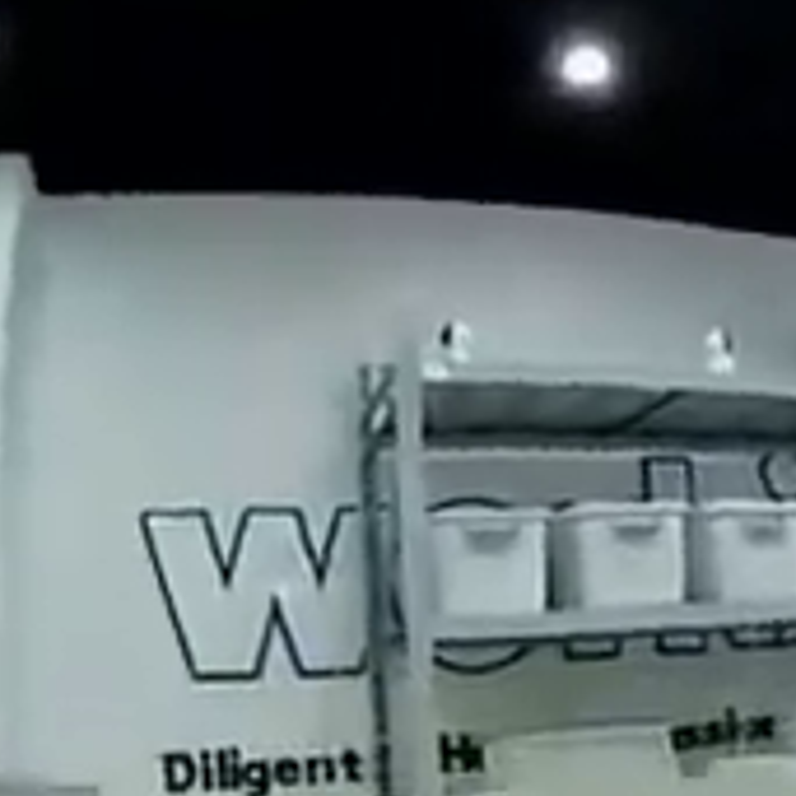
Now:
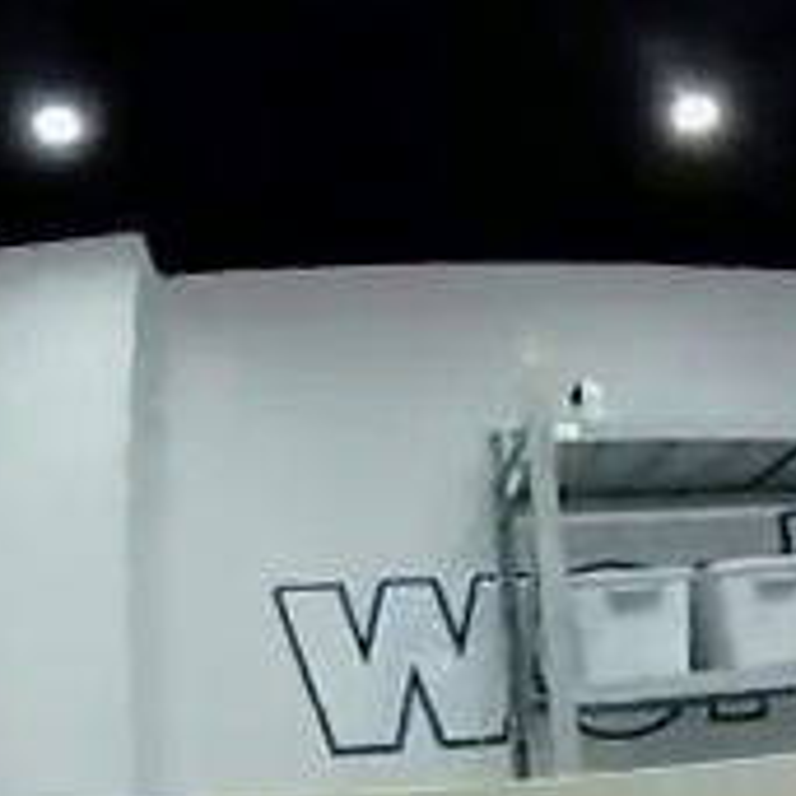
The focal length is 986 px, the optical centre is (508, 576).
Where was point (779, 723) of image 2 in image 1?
[632, 664]
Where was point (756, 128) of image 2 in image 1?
[647, 85]
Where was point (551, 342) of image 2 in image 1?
[423, 279]
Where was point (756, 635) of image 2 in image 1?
[611, 577]
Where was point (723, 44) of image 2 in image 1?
[628, 6]
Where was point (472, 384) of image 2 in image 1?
[341, 315]
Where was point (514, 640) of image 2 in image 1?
[374, 572]
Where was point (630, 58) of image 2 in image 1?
[533, 13]
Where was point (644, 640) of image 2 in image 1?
[501, 577]
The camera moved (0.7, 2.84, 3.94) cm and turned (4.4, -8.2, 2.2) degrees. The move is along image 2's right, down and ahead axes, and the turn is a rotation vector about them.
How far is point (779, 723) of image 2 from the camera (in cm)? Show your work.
Match in image 1: (632, 664)
Lens distortion: too large to triangulate
Estimated depth ≈ 271.0 cm
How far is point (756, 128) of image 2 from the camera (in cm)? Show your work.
Match in image 1: (647, 85)
Lens distortion: too large to triangulate
Estimated depth ≈ 268.5 cm
